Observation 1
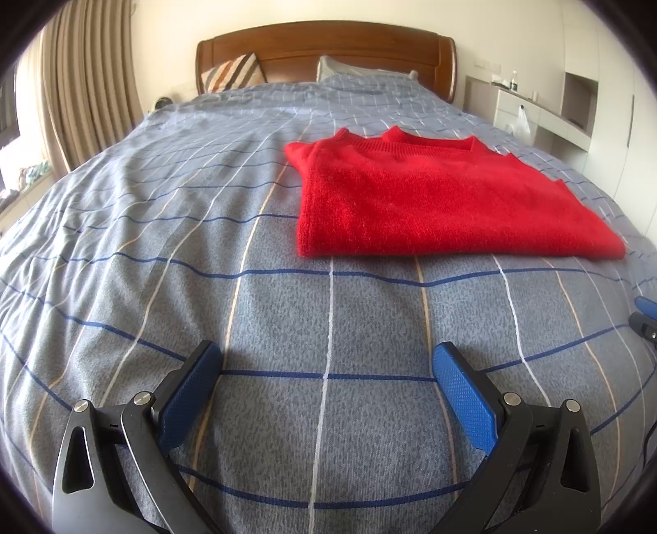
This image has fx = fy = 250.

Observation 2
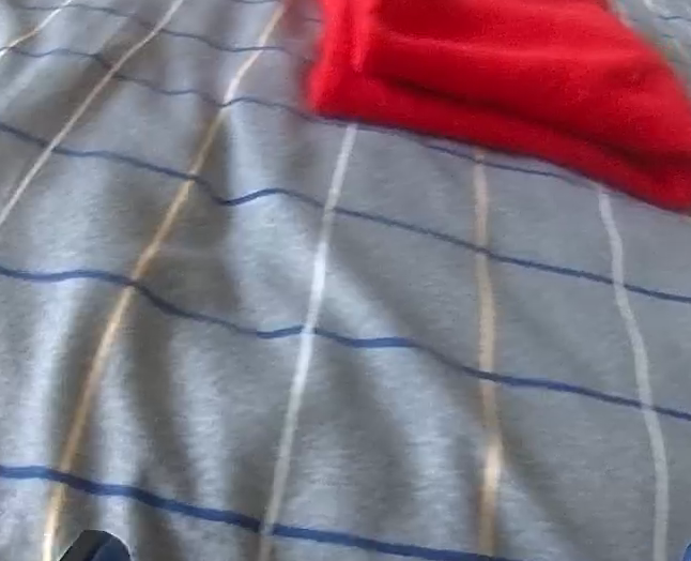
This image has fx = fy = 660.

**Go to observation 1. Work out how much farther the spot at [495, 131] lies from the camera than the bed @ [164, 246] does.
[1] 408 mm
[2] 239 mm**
1

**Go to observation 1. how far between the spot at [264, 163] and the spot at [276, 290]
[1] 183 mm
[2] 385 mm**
1

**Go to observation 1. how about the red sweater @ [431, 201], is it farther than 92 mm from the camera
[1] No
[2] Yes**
2

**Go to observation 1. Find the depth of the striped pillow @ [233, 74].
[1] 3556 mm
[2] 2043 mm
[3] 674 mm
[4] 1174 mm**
4

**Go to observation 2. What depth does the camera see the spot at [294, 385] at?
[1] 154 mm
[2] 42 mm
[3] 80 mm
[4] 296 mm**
1

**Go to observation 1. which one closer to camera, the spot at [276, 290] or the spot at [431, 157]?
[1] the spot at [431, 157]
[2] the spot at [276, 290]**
2

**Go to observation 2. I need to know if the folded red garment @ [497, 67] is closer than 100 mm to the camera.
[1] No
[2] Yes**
1

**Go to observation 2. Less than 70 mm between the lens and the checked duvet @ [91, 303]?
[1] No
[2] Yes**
1

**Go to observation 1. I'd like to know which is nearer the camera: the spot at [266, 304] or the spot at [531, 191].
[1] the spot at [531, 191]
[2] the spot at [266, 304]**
2

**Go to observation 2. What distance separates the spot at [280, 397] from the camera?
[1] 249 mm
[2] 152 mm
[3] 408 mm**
2

